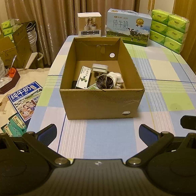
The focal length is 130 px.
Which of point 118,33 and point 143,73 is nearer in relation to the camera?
point 143,73

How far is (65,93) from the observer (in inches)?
11.61

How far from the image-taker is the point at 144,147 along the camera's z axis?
32.5 cm

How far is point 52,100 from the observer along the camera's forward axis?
0.437m

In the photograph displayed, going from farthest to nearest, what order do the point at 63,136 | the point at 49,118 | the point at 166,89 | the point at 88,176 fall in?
the point at 166,89
the point at 49,118
the point at 63,136
the point at 88,176

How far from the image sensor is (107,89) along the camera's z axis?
29.3 centimetres

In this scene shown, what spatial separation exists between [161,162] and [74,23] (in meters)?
1.730

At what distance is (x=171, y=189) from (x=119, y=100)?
287mm

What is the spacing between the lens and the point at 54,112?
0.402 metres

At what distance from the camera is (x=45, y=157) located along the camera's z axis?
0.206ft

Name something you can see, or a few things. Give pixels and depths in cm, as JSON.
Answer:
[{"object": "white cloth", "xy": [116, 79], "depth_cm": 44.2}, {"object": "checked tablecloth", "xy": [165, 71], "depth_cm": 56.7}]

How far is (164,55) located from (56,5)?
56.65 inches

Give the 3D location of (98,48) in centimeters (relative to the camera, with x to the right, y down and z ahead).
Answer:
(0.1, -22.9, 54.4)

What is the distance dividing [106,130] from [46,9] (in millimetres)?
1635

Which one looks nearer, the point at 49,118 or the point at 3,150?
the point at 3,150

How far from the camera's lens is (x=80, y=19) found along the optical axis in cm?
59.2

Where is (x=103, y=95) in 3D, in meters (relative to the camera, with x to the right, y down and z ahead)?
(0.013, -0.005, 0.305)

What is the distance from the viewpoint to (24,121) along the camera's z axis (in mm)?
537
